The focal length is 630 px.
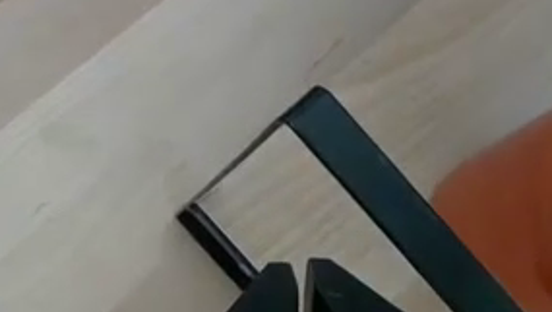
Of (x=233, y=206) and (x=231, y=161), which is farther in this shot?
(x=231, y=161)

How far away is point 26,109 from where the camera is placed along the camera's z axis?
0.282 m

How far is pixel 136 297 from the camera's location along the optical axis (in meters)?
0.280

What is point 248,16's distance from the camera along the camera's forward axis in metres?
0.324

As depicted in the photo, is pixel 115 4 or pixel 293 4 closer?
pixel 115 4

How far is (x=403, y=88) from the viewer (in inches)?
11.46

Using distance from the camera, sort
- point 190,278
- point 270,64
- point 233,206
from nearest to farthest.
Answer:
point 233,206
point 190,278
point 270,64

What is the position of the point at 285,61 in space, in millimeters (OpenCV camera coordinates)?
(4, -48, 325)

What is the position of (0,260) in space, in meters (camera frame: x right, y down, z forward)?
(-0.122, 0.046, 0.266)

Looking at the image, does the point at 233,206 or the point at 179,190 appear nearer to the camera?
the point at 233,206

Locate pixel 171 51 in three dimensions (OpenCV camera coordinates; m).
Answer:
(-0.052, -0.051, 0.308)

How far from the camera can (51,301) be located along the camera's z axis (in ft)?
0.883

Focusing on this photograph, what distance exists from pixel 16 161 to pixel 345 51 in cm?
17.5

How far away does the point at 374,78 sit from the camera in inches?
11.33

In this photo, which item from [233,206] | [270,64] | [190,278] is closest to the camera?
[233,206]

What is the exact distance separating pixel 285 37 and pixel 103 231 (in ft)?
0.442

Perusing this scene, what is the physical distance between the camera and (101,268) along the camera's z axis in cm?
27.8

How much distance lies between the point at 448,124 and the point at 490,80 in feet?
0.109

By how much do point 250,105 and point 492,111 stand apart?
11.5cm

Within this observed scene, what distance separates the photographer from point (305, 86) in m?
0.325

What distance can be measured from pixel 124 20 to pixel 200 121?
0.062m

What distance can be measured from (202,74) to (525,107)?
156 mm

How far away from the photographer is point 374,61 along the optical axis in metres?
0.290
